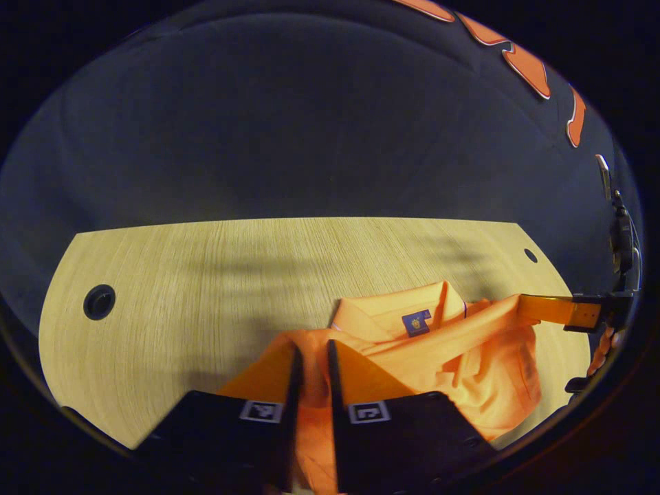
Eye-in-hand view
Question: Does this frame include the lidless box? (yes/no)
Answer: no

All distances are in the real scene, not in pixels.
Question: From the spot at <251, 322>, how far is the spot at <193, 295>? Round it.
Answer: The vector from the spot at <251, 322> to the spot at <193, 295> has a length of 7 centimetres.

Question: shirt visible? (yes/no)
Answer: yes

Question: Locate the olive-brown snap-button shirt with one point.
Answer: This image doesn't seem to have an olive-brown snap-button shirt in it.

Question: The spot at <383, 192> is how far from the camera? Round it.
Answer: The distance from the camera to the spot at <383, 192> comes out to 29 centimetres.

